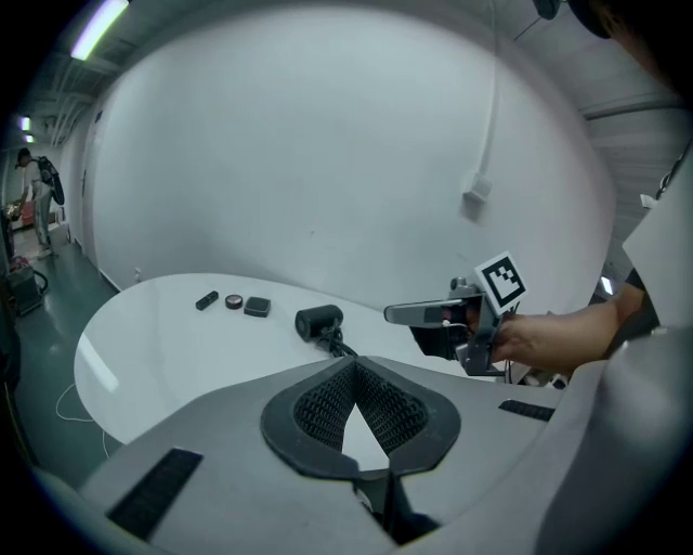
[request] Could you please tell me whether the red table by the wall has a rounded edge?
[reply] The table does have a rounded edge, but it is white rather than red.
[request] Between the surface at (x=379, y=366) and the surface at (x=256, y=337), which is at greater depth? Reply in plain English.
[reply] Farther: the surface at (x=256, y=337)
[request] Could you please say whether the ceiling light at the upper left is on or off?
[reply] The ceiling light at the upper left is on.
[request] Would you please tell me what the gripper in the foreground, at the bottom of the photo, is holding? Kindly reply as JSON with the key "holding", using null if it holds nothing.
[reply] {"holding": null}
